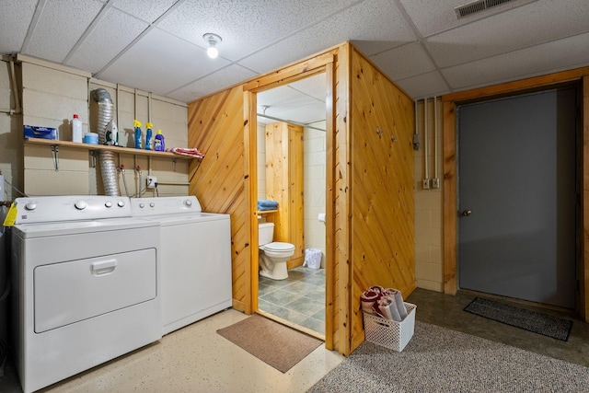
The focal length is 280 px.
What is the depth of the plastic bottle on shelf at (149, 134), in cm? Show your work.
Edges: (149, 122), (149, 149)
Actual size ≈ 26.8 cm
Size in pixels = 149 - 122 = 27 px
Distance = focal length · actual size / size in pixels = 280 · 26.8 / 27 = 277.9 cm
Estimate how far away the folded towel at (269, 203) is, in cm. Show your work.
Edges: (257, 202), (278, 204)
Actual size ≈ 29.3 cm
Size in pixels = √((278 - 257)² + (204 - 202)²) = 21 px
Distance = focal length · actual size / size in pixels = 280 · 29.3 / 21 = 390.7 cm
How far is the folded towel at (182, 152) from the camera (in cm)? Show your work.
Edges: (166, 149), (204, 155)
Actual size ≈ 39.5 cm
Size in pixels = √((204 - 166)² + (155 - 149)²) = 38 px
Distance = focal length · actual size / size in pixels = 280 · 39.5 / 38 = 291.1 cm
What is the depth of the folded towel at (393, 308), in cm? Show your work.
Edges: (392, 296), (392, 320)
Actual size ≈ 17.6 cm
Size in pixels = 320 - 296 = 24 px
Distance = focal length · actual size / size in pixels = 280 · 17.6 / 24 = 205.3 cm
